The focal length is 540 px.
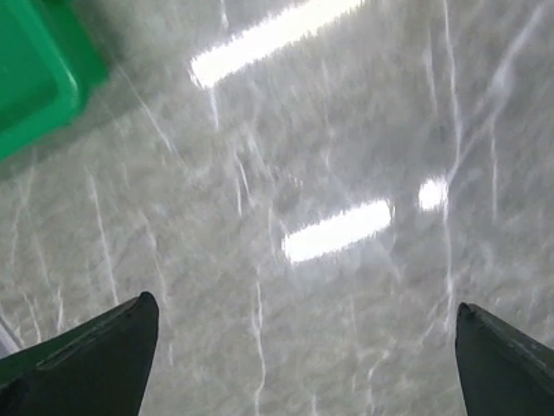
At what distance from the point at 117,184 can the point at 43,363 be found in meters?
0.28

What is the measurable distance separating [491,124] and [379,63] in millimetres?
74

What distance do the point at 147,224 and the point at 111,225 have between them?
0.03m

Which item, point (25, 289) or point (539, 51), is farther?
point (25, 289)

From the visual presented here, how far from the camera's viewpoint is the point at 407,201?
0.33 meters

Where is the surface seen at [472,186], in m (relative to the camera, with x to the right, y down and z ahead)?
(0.119, -0.013, 0.319)

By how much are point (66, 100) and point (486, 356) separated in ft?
0.81

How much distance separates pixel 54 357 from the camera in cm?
10.0

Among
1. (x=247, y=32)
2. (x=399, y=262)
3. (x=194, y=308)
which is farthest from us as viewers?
(x=194, y=308)

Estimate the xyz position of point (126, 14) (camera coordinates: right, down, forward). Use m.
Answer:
(-0.087, -0.113, 0.331)

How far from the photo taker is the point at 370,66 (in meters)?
0.31

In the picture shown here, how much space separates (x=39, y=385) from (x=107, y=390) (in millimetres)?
28

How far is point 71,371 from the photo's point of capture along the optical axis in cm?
10.2

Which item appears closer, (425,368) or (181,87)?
(181,87)

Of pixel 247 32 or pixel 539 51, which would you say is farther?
pixel 247 32

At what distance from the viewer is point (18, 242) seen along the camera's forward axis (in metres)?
0.40

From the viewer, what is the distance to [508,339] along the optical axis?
0.350ft

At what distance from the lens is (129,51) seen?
1.106 feet

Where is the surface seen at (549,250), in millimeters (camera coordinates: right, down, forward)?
(170, 26, 320)

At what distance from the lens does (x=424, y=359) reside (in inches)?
14.22

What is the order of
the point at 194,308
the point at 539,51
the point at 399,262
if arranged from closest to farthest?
the point at 539,51
the point at 399,262
the point at 194,308

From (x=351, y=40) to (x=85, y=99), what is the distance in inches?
5.81

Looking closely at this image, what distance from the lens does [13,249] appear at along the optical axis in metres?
0.40
